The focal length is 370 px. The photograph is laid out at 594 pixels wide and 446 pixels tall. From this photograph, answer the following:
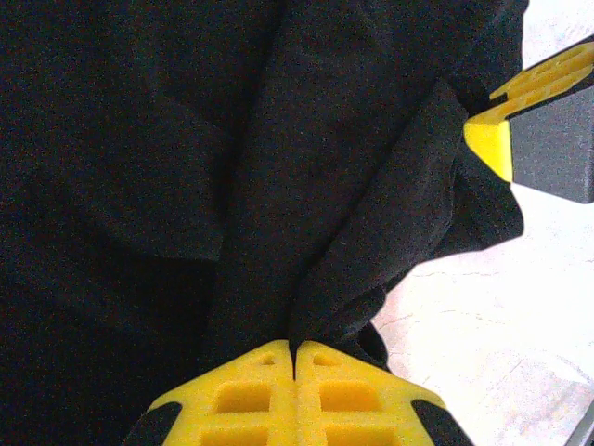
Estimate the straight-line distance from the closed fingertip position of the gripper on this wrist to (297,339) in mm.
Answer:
6

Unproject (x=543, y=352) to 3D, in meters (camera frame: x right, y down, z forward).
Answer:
(0.204, 0.104, 0.293)

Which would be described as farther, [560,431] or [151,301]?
[560,431]

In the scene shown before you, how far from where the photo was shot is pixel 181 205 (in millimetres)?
130

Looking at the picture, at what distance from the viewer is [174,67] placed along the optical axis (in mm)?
139

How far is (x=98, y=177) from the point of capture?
0.120 metres

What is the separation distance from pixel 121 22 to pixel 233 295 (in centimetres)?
10.2

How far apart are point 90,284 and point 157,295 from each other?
2.1cm

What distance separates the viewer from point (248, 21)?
15.5cm

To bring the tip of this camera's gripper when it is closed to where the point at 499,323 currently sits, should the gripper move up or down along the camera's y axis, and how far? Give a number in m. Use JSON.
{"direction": "down", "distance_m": 0.036}

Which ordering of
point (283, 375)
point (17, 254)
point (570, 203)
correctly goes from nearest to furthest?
1. point (283, 375)
2. point (17, 254)
3. point (570, 203)

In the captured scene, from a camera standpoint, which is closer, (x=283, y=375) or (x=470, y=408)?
(x=283, y=375)

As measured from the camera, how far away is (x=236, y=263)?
4.88 inches

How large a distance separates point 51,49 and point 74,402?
0.366 feet

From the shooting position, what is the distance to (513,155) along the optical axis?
0.576ft

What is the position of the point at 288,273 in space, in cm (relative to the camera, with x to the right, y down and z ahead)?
(-0.1, 1.7, 12.5)

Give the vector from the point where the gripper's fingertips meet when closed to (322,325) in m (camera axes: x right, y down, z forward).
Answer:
(0.008, -0.005, 0.015)

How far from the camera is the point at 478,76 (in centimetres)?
26.9

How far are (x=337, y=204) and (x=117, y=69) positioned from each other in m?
0.098

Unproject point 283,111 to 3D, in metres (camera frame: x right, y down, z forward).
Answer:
(-0.003, -0.047, 0.152)

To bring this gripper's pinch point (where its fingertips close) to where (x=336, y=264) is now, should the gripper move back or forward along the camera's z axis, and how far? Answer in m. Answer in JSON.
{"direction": "forward", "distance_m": 0.041}

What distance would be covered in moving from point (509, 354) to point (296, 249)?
0.726 feet

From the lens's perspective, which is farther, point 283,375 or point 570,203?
point 570,203

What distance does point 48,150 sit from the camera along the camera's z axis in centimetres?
11.5

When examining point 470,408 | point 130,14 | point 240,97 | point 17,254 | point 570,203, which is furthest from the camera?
point 570,203

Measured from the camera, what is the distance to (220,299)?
119 millimetres
